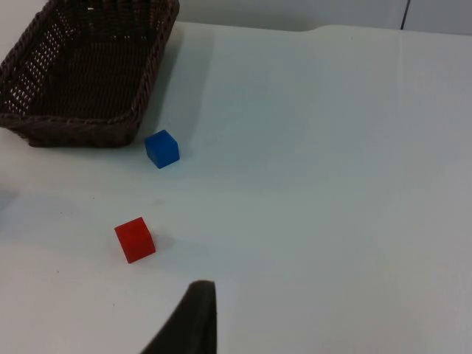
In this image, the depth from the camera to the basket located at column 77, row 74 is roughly 65.3 cm.
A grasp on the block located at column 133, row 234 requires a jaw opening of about 2.8 cm.
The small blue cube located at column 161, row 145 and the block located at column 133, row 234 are 12.2 cm apart.
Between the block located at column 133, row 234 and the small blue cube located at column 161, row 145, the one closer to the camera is the block.
